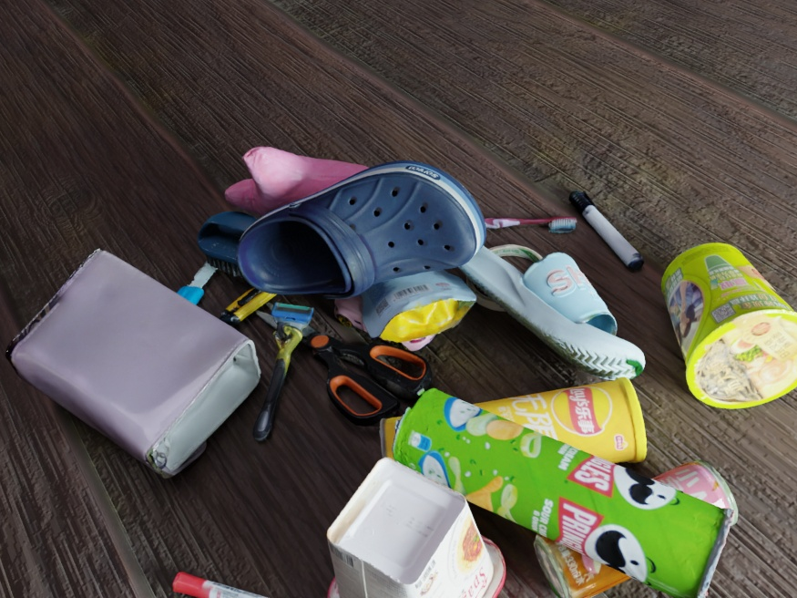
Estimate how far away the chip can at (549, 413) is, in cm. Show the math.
Opposite edges: (380, 423), (645, 423)
True size across the line of sight: about 22.4 cm
Apparent size = 645 - 380 = 265 px
Focal length: about 840 px
Depth = focal length * true size / apparent size = 840 * 22.4 / 265 = 71.0 cm
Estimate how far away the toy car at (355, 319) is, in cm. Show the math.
Opposite edges: (334, 301), (424, 347)
True size across the line of sight: about 10.3 cm
Apparent size = sqrt((424 - 334)^2 + (347 - 301)^2) = 101 px
Depth = focal length * true size / apparent size = 840 * 10.3 / 101 = 85.7 cm
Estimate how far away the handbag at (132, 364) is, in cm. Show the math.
Opposite edges: (50, 298), (224, 421)
True size across the line of sight: about 20.4 cm
Apparent size = sqrt((224 - 50)^2 + (421 - 298)^2) = 213 px
Depth = focal length * true size / apparent size = 840 * 20.4 / 213 = 80.5 cm
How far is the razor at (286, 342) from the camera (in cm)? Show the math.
Opposite edges: (285, 303), (265, 441)
True size across the line of sight: about 13.6 cm
Apparent size = sqrt((285 - 265)^2 + (441 - 303)^2) = 139 px
Depth = focal length * true size / apparent size = 840 * 13.6 / 139 = 82.2 cm
